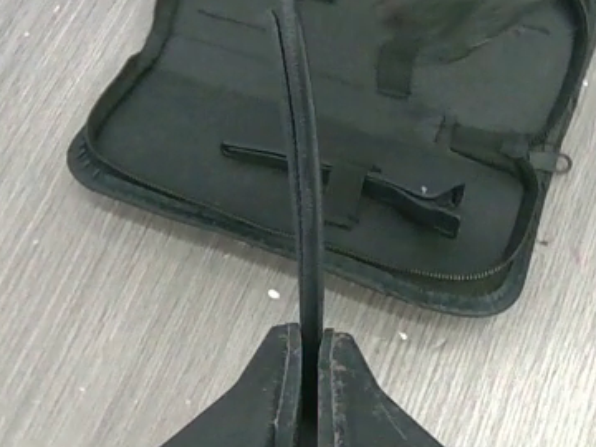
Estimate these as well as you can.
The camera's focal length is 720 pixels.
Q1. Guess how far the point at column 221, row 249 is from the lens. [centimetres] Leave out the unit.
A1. 34.1

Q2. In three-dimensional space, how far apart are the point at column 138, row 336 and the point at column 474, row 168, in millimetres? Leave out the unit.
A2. 175

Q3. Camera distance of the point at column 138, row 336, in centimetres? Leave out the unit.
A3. 32.9

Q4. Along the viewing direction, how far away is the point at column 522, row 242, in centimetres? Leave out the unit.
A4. 29.8

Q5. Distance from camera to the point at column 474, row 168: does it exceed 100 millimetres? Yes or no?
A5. yes

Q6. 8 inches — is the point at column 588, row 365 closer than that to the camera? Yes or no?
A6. no

